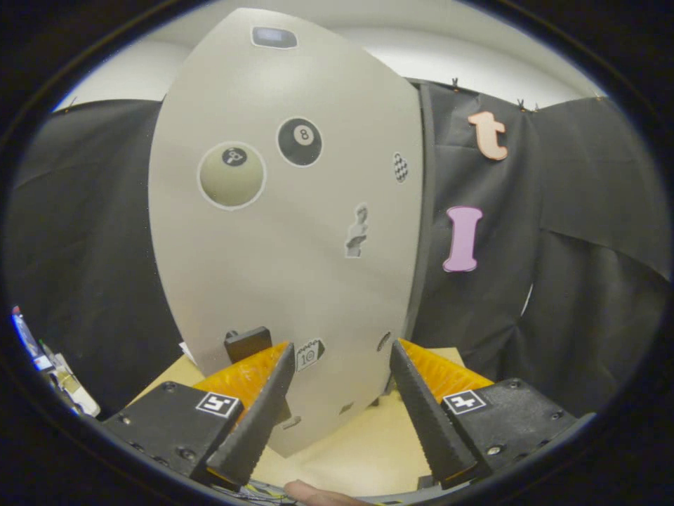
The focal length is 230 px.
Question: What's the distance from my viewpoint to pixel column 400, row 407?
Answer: 20.3 in

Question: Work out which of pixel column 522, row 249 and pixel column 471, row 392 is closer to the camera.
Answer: pixel column 471, row 392

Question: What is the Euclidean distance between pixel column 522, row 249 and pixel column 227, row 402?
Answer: 43.0 in

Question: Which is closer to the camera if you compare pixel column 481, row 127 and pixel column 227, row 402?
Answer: pixel column 227, row 402

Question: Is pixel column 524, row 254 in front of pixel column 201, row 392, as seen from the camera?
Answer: no

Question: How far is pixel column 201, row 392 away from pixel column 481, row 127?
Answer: 44.5 in

